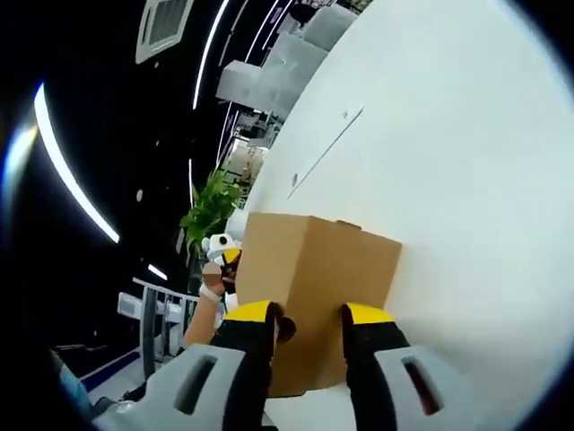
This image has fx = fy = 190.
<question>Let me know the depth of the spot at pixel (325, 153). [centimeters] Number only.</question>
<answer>36.8</answer>
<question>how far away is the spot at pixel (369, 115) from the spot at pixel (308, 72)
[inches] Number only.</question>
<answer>28.9</answer>
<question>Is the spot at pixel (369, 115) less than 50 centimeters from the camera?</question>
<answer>yes</answer>
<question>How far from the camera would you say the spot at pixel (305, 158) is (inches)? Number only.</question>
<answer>18.5</answer>
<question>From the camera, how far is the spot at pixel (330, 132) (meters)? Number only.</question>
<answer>0.369</answer>
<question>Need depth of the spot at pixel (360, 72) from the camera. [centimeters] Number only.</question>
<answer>29.9</answer>
